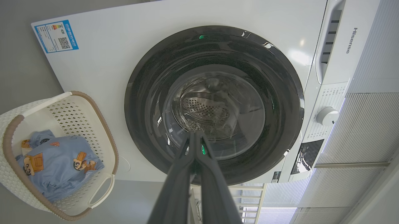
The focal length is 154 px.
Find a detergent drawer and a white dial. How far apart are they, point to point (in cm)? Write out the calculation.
Detergent drawer: at (330, 40), depth ≈ 31.0 cm
White dial: at (327, 116), depth ≈ 39.0 cm
Offset in the image plane ≈ 17.2 cm
Depth offset = 39.0 − 31.0 = 8.0 cm
Distance = √(offset in the image plane² + depth offset²) = √(17.2² + 8.0²) = 19.0 cm
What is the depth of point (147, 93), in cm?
36.8
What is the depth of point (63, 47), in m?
0.356
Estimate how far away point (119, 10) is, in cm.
30.5
